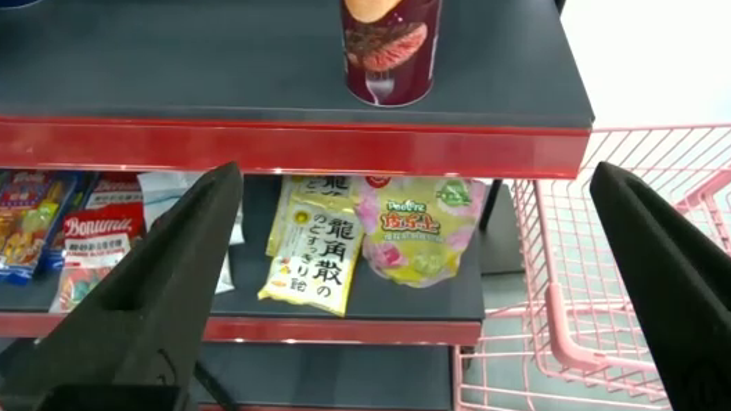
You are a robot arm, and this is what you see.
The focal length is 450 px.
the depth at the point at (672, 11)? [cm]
201.2 cm

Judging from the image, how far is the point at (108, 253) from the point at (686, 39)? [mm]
2298 mm

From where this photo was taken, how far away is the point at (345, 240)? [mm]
713 mm

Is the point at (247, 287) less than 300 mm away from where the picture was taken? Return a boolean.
False

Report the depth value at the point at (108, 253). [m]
0.694 m

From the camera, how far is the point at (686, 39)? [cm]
190.2 cm

